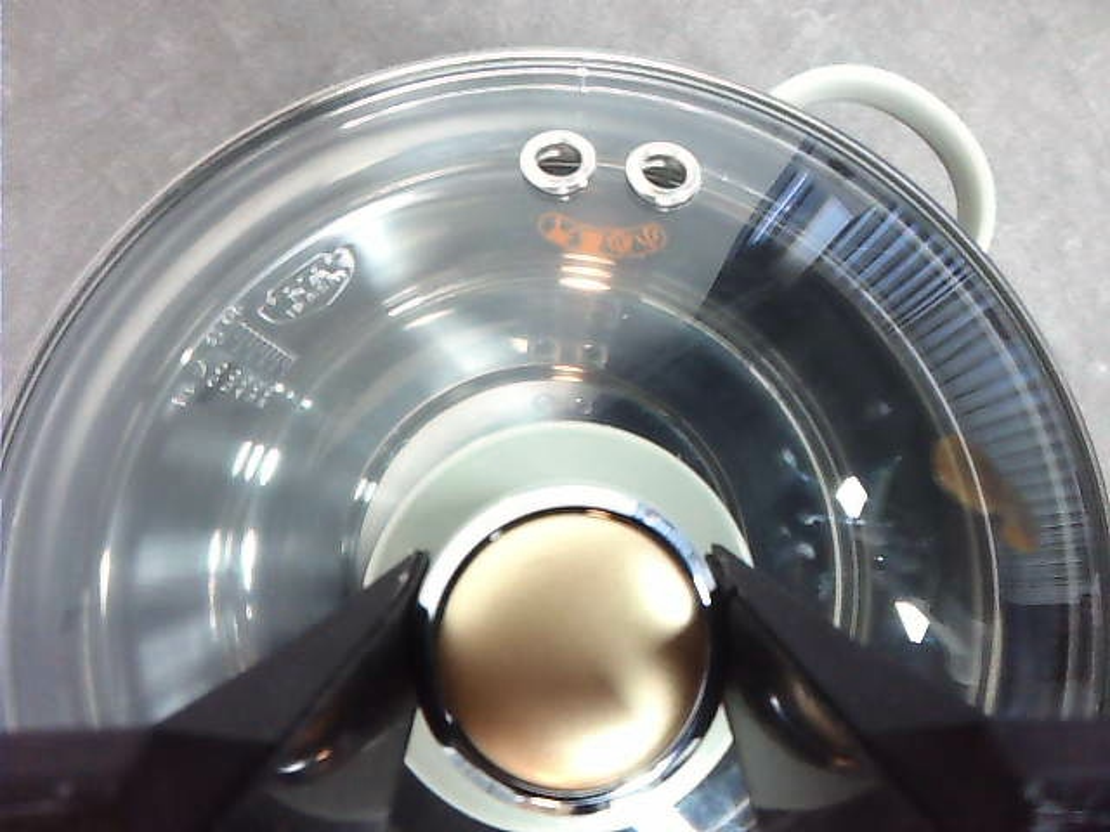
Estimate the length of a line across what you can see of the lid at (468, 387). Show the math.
True size ≈ 21.3 cm
Opposite edges: (21, 392), (1056, 381)
Apparent size = sqrt((1056 - 21)^2 + (392 - 381)^2) = 1035 px
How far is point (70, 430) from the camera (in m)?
0.153
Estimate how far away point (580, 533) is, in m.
0.096
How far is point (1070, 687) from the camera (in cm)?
16.4
